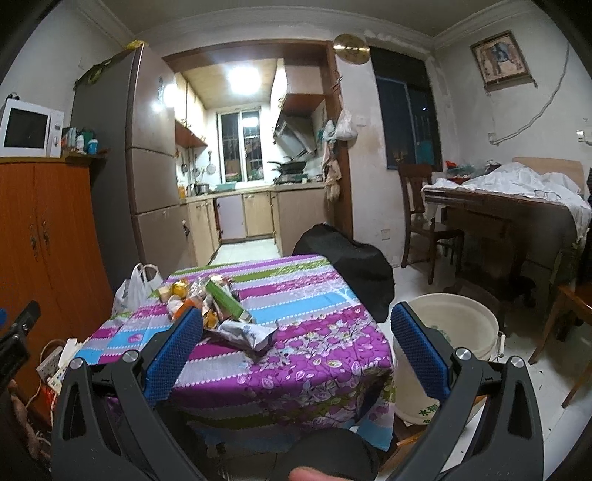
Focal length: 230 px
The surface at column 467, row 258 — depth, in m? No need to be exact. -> Somewhere near 1.47 meters.
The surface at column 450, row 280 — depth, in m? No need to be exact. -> Somewhere near 1.52 meters.
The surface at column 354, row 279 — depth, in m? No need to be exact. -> Somewhere near 1.42 meters.
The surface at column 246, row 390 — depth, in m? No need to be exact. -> Somewhere near 0.27 meters.
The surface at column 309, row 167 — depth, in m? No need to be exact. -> Somewhere near 2.64 meters.
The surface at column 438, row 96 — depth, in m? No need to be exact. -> Somewhere near 1.72 meters.
